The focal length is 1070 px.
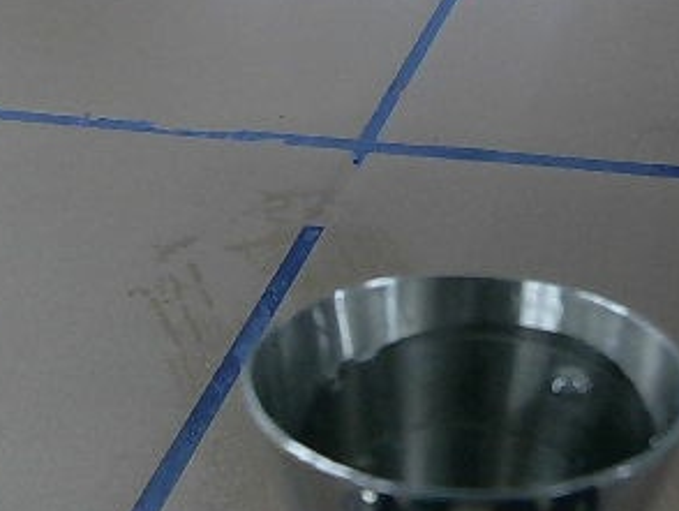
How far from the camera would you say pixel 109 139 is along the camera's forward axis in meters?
0.618

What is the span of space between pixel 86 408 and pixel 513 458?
33.9 centimetres

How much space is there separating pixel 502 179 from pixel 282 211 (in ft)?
0.364

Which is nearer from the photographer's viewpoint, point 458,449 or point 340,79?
point 458,449

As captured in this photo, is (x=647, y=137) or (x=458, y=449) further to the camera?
(x=647, y=137)

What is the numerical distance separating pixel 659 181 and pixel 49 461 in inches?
11.88

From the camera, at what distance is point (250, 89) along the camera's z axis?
0.641 metres

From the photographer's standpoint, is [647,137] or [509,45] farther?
[509,45]

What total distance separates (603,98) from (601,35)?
0.073 metres

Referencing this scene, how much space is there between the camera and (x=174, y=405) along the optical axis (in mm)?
443

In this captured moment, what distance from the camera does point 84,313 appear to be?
497 millimetres

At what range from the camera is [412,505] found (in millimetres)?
98

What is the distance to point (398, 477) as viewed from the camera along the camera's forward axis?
0.136m

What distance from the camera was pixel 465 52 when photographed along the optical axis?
2.101 feet

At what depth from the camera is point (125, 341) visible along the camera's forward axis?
1.572 feet

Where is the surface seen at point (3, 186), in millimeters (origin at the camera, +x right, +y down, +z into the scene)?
(-184, -38, 593)

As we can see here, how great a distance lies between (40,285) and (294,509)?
0.431 meters

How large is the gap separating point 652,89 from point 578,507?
1.689 feet

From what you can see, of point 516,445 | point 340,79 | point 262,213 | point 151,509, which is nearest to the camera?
point 516,445

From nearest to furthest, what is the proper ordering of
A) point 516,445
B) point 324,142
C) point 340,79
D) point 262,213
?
1. point 516,445
2. point 262,213
3. point 324,142
4. point 340,79

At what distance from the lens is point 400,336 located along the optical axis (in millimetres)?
139

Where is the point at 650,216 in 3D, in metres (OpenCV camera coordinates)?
(0.144, -0.018, 0.494)

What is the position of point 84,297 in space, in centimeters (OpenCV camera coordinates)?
(-11.8, 1.9, 50.6)
